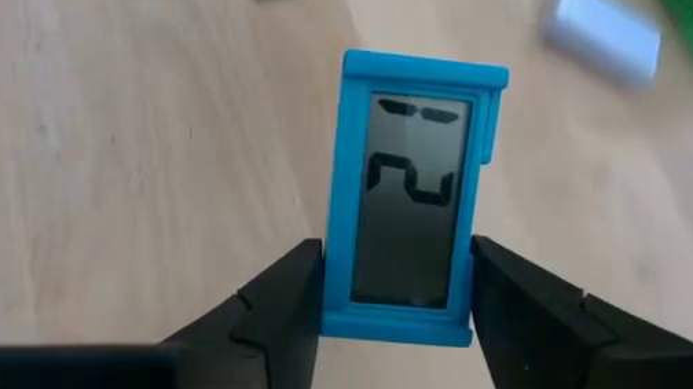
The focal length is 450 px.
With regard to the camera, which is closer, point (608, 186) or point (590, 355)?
point (590, 355)

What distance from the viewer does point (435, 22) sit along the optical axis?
0.220 m

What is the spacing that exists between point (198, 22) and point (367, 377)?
15.7 centimetres

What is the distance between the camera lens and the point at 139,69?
0.174 m

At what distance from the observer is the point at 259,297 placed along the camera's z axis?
7.3 centimetres

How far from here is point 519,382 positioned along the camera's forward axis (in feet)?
0.258

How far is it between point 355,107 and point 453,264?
39mm

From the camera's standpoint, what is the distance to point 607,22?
8.94 inches

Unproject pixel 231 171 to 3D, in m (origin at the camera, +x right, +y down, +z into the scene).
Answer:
(-0.044, -0.009, 0.172)

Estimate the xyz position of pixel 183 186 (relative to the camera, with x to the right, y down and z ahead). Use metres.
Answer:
(-0.060, -0.003, 0.166)

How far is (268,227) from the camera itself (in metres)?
0.169

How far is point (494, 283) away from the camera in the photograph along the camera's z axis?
8.7cm

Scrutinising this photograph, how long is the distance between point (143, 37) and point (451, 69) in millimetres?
142

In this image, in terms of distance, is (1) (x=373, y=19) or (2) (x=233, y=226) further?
(1) (x=373, y=19)

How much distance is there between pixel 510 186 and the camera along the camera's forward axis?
20.2 cm

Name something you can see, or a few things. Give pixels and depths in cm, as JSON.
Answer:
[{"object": "grey screen", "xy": [410, 198], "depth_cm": 9.6}]

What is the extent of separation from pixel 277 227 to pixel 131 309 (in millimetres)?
56

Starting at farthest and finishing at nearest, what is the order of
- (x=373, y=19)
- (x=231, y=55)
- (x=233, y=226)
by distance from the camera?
(x=373, y=19) > (x=231, y=55) > (x=233, y=226)
